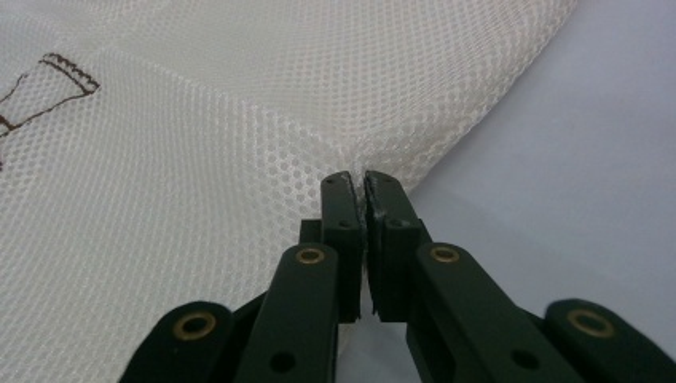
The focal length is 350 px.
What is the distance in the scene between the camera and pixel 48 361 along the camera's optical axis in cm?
10.9

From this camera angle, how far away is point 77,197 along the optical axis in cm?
16.4

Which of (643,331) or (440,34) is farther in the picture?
(440,34)

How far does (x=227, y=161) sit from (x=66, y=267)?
3.08 inches

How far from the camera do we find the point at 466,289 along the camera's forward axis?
0.063m

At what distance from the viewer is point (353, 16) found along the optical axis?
0.574 feet

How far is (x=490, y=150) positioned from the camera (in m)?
0.134

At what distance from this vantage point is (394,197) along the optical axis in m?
0.089

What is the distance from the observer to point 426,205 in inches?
4.94

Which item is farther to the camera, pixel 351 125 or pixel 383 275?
pixel 351 125

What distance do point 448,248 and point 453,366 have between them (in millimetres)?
24

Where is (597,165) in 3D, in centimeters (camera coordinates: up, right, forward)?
(1.0, 9.4, 12.4)

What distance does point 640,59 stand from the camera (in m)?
0.139

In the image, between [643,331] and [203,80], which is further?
[203,80]

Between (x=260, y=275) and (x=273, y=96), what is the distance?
0.265 ft

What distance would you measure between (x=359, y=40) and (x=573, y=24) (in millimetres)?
96

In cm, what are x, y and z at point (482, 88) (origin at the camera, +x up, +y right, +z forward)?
(3.6, 5.1, 12.0)
